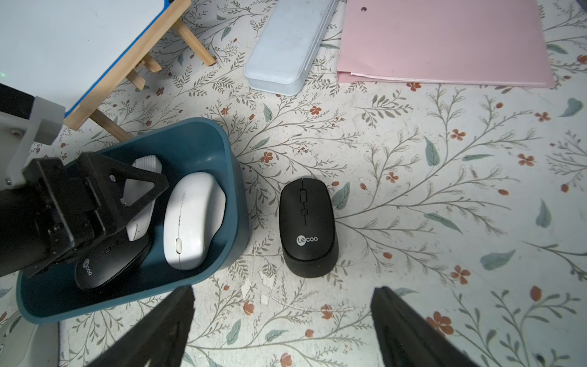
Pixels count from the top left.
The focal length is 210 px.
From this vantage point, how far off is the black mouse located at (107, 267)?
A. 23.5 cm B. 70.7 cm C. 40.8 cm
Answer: A. 23.5 cm
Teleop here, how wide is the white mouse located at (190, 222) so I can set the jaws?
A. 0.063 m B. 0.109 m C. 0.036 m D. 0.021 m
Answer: A. 0.063 m
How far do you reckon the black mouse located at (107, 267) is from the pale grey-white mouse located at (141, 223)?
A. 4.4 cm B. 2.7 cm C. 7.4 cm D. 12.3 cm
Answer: C. 7.4 cm
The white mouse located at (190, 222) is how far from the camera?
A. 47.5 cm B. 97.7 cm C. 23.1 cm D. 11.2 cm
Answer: C. 23.1 cm
